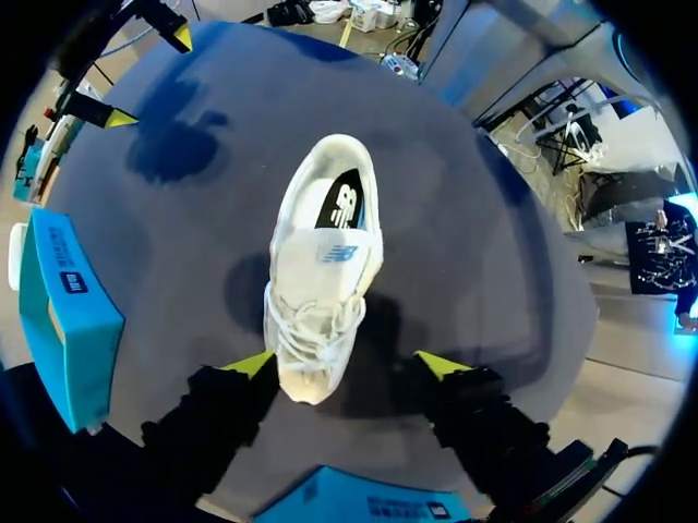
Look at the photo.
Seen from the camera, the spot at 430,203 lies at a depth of 12.1 inches.
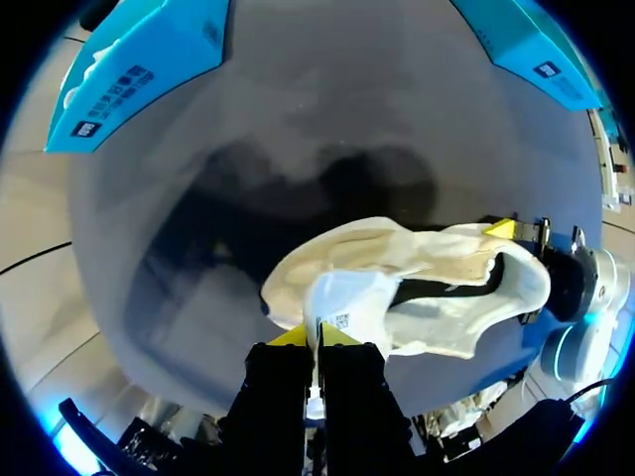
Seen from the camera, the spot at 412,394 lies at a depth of 10.6 inches.
